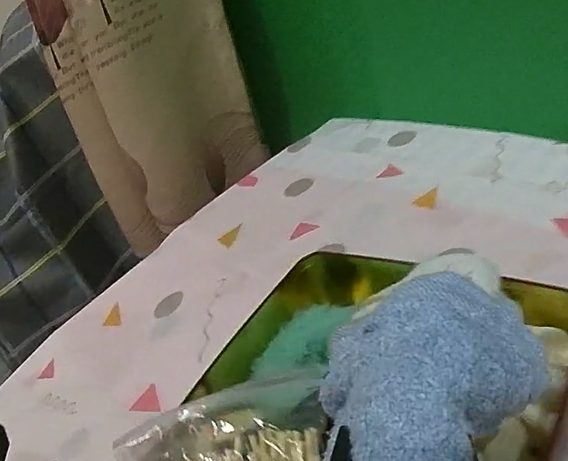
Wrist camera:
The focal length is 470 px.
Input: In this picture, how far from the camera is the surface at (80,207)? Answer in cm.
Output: 81.1cm.
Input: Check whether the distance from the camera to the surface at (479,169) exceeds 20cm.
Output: Yep.
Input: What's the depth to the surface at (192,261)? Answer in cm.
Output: 45.6cm.
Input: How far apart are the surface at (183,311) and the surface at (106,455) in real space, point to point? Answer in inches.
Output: 5.5in.
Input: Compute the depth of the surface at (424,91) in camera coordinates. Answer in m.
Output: 0.488m.
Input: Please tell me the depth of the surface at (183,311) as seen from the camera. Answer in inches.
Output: 15.4in.
